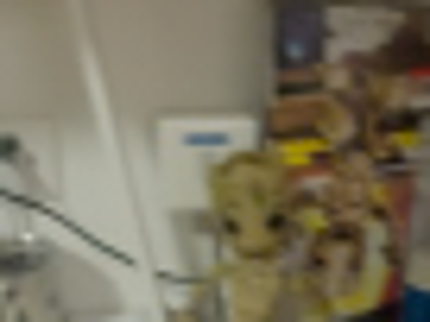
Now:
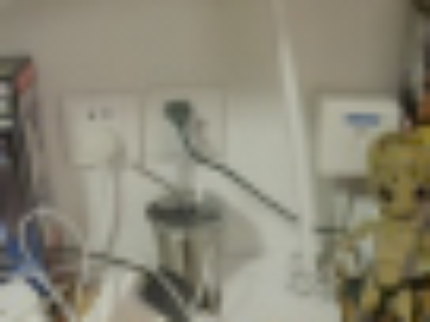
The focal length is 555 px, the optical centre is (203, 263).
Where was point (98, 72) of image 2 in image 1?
out of view
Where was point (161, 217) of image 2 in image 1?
out of view
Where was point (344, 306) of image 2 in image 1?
out of view
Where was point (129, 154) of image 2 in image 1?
out of view
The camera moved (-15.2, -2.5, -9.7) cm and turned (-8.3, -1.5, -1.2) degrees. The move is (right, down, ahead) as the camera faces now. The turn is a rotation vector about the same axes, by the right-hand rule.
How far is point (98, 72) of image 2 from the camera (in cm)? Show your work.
Match in image 1: out of view, so can't triangulate
Depth ≈ 57.6 cm
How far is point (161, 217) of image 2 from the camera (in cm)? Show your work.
Match in image 1: out of view, so can't triangulate
Depth ≈ 60.3 cm
